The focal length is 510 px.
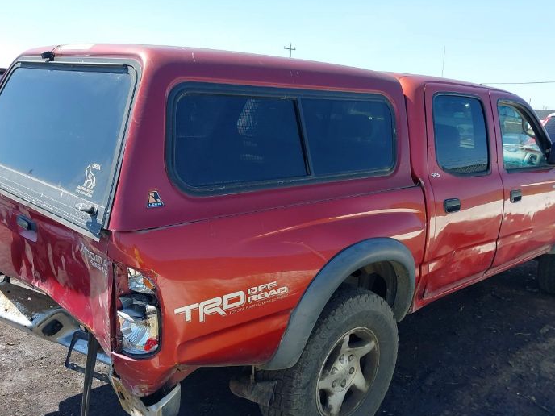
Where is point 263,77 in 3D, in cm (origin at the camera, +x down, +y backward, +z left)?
(-60, -235, 6)

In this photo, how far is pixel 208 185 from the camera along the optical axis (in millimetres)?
2113

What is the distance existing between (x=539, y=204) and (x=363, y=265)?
2.29 meters

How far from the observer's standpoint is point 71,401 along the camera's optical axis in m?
3.01

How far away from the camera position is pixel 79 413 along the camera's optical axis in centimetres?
293

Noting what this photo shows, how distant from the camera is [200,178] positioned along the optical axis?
210 cm

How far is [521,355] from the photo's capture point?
12.3 feet

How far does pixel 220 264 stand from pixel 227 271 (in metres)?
0.04

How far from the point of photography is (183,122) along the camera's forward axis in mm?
2096

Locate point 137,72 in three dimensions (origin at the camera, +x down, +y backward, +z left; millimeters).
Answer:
(-549, -2070, 564)

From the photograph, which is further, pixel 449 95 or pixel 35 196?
pixel 449 95

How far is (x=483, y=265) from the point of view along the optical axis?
3718mm

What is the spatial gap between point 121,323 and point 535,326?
3665 mm

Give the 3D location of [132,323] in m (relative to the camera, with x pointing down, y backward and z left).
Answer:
(0.44, -1.94, 0.55)

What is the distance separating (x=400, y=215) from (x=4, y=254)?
2125 mm

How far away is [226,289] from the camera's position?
2065mm

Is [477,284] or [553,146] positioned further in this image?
[477,284]

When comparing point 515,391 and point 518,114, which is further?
point 518,114

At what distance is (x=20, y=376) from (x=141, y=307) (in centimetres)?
180

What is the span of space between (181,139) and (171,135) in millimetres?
50

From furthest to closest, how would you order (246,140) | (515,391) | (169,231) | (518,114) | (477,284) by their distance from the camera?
(477,284)
(518,114)
(515,391)
(246,140)
(169,231)

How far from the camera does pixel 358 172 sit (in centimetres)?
279

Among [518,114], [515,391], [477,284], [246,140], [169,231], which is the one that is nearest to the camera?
[169,231]
